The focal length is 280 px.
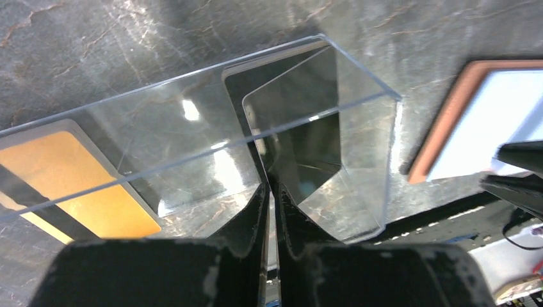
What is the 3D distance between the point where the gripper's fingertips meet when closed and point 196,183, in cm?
6.0

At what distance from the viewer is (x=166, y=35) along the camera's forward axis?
0.120m

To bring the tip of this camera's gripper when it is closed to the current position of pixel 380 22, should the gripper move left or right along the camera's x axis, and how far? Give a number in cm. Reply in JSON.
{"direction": "right", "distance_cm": 5.5}

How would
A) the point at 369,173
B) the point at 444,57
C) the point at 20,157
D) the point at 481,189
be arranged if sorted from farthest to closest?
the point at 481,189
the point at 369,173
the point at 444,57
the point at 20,157

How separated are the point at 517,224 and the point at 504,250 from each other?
10.7 cm

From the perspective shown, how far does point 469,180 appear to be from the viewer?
10.40 inches

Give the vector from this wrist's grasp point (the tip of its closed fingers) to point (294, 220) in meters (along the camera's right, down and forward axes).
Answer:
(0.008, 0.004, -0.055)

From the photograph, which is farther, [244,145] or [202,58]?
[244,145]

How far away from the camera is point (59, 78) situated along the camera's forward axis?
0.398 feet

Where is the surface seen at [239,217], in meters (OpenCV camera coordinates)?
(-0.013, 0.022, 0.096)

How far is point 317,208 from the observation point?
23.4 cm

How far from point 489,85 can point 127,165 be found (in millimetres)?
228

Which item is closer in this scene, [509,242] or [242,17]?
[242,17]

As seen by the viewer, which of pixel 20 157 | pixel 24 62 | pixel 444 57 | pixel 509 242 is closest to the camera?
pixel 24 62

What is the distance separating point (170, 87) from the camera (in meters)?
0.136

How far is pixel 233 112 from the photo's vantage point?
152 mm

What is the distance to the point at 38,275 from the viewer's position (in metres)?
0.206

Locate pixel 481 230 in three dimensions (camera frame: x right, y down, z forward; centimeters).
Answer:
(25.8, 9.6, 34.6)

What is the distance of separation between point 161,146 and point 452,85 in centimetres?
18.5

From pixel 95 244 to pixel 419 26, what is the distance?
0.169 metres

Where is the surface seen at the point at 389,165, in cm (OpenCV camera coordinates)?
(8.7, 0.8, 21.2)

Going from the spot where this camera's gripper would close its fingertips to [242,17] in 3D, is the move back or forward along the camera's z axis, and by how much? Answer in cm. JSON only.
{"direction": "back", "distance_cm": 2.7}

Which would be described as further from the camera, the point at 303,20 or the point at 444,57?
the point at 444,57

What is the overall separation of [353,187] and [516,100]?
12.8 cm

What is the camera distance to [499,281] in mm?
543

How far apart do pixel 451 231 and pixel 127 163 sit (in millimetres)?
352

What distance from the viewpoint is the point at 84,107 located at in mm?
130
